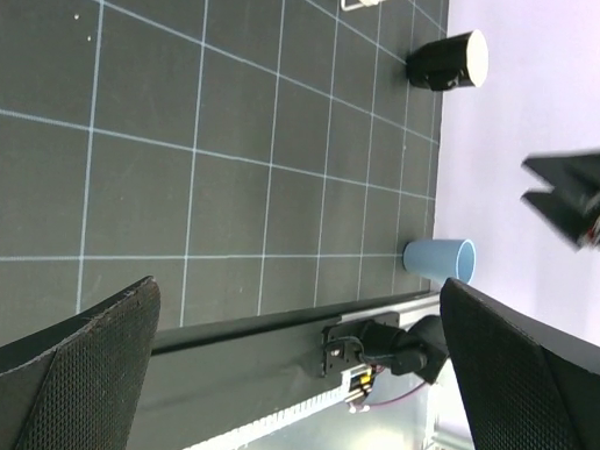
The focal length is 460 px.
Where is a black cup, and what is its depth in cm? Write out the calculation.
Position in the image: (443, 65)
Endpoints: (407, 67), (488, 57)
Size in the image = sqrt((488 - 407)^2 + (67 - 57)^2) = 82 px
Physical size: about 12.9 cm
Distance from the camera = focal length * physical size / size in the image = 460 * 12.9 / 82 = 72.4 cm
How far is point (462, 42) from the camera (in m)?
0.700
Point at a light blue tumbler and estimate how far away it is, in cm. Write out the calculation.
Position in the image: (433, 258)
Endpoints: (404, 261), (475, 261)
Size in the image = 475 - 404 = 71 px
Physical size: about 11.8 cm
Distance from the camera = focal length * physical size / size in the image = 460 * 11.8 / 71 = 76.5 cm
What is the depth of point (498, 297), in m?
0.882
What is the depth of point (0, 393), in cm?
6.6
